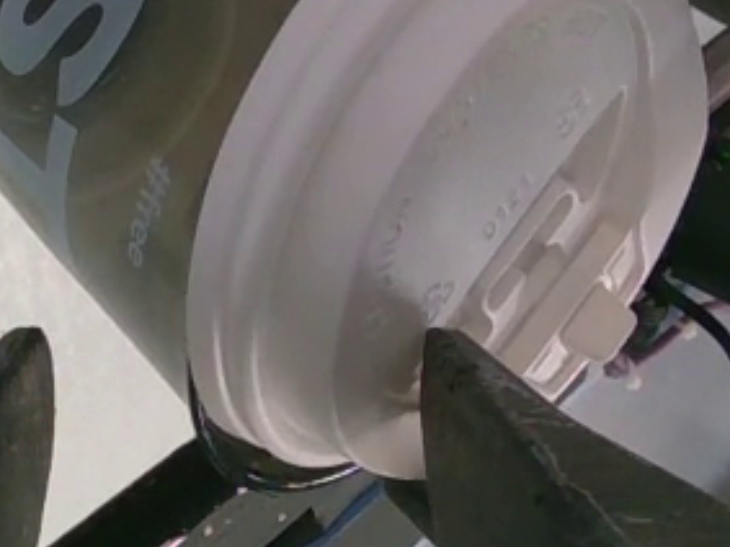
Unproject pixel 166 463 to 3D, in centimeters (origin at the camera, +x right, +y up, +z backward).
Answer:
(-5.8, -5.5, -31.9)

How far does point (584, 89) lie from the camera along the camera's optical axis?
14.9 cm

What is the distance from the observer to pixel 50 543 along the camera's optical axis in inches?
11.38

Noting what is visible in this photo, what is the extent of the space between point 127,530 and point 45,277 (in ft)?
0.353

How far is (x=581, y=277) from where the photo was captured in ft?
0.559

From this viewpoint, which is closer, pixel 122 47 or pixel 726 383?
pixel 122 47

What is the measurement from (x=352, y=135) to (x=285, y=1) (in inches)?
1.11

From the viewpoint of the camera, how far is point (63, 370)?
10.33 inches

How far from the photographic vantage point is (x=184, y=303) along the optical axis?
0.142 metres

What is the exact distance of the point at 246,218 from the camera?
4.94 inches

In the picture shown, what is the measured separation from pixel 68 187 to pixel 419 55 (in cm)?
6.1

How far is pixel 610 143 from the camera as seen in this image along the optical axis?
0.160 metres

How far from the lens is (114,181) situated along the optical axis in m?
0.151

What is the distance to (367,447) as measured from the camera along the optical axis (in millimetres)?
150

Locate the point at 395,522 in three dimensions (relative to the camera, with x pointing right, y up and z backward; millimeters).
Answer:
(11, -98, -448)

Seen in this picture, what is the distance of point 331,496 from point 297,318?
0.911 feet

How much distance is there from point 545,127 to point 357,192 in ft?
0.109

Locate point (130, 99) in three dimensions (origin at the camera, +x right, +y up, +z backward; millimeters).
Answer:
(-33, 24, -151)

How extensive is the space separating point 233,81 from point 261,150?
0.80 inches
